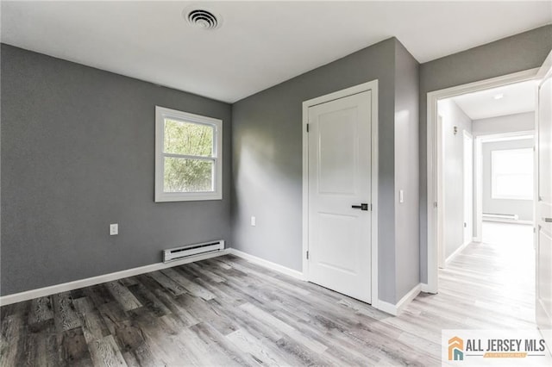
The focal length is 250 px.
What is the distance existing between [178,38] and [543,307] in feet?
11.7

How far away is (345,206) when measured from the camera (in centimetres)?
256

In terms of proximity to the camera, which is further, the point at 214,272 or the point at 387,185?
the point at 214,272

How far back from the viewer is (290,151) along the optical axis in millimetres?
3170

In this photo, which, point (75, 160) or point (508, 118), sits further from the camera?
point (508, 118)

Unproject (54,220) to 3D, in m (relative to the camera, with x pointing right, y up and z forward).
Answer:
(-2.29, -0.38, 2.59)

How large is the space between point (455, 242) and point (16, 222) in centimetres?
567

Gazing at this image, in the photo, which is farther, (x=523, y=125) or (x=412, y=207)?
(x=523, y=125)

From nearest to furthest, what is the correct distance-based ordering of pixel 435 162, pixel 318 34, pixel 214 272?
pixel 318 34 → pixel 435 162 → pixel 214 272

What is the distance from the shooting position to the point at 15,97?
2395 millimetres

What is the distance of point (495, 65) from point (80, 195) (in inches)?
170

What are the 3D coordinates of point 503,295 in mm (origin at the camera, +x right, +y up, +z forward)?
(2317, -1147, 2559)

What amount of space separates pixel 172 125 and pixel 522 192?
9016 millimetres

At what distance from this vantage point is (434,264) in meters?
2.62

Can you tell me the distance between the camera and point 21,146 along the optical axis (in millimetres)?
2420

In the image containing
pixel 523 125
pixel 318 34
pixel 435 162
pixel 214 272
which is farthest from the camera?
pixel 523 125

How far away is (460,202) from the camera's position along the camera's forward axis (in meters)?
4.32

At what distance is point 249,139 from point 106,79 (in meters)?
1.87

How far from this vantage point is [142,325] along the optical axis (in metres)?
2.04

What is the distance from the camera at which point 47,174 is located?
101 inches

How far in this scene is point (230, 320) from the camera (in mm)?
2113

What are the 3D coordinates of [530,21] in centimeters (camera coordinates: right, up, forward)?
(200, 128, 198)

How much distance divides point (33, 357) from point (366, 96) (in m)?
3.25
